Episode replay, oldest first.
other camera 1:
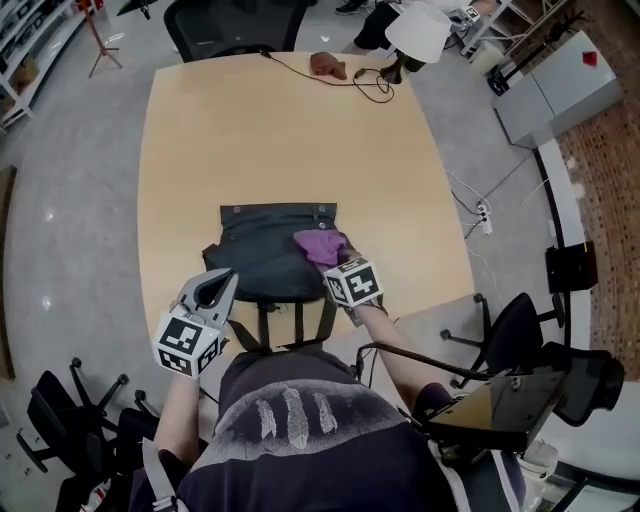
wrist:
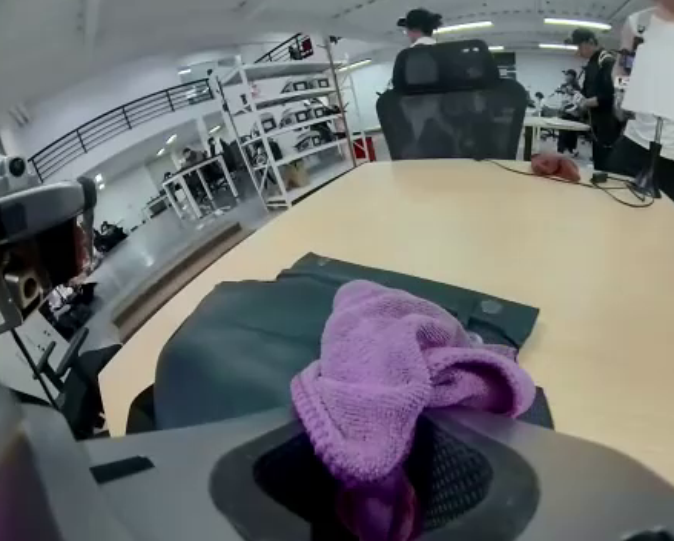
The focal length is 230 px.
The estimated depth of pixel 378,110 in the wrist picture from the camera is 763 mm.
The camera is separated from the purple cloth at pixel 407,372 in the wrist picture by 79 mm.
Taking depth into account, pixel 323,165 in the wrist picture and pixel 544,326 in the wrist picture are 4460 mm apart.
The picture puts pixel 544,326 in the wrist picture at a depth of 159 mm.
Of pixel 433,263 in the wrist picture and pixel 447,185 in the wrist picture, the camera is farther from pixel 447,185 in the wrist picture.
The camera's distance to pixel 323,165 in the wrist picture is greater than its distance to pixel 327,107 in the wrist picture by 889 mm.
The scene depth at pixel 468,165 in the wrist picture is 595 mm.
